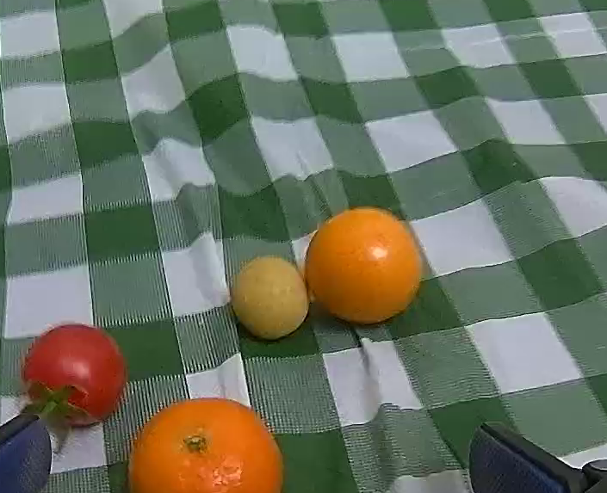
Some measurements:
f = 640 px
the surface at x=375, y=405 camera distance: 19 centimetres.
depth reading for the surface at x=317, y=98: 29 centimetres.
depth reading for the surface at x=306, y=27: 32 centimetres.
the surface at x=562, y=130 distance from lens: 29 centimetres.
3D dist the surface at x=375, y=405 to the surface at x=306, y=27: 20 centimetres.
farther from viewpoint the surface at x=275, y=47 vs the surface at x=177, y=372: The surface at x=275, y=47.
